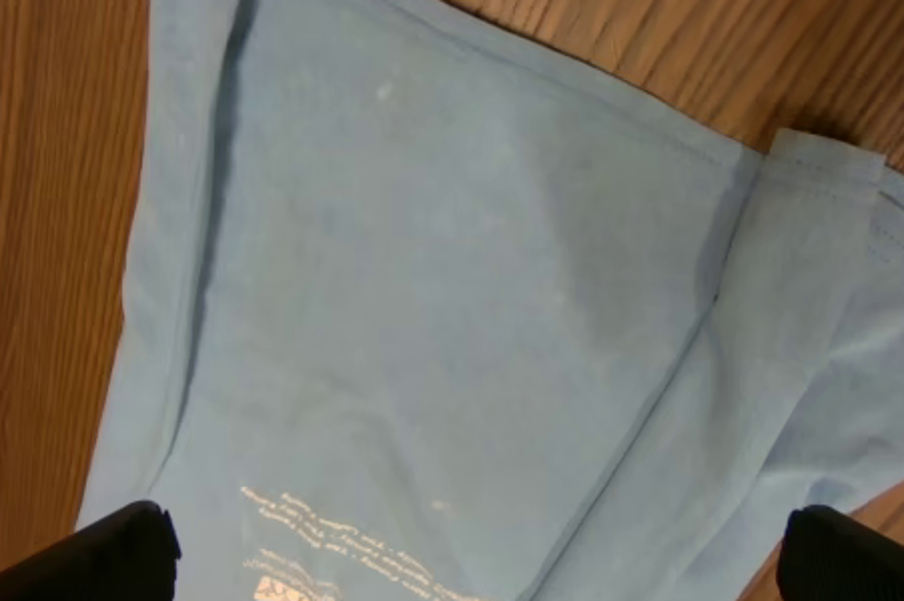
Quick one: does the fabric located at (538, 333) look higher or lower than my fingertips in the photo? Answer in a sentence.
In the photo, the fabric located at (538, 333) appears higher than the fingertips.
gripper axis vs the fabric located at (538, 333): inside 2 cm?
no
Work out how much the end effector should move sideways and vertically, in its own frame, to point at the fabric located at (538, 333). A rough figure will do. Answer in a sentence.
Go 2 cm right and 5 cm down.
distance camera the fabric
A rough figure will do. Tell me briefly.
Maybe 26 cm.
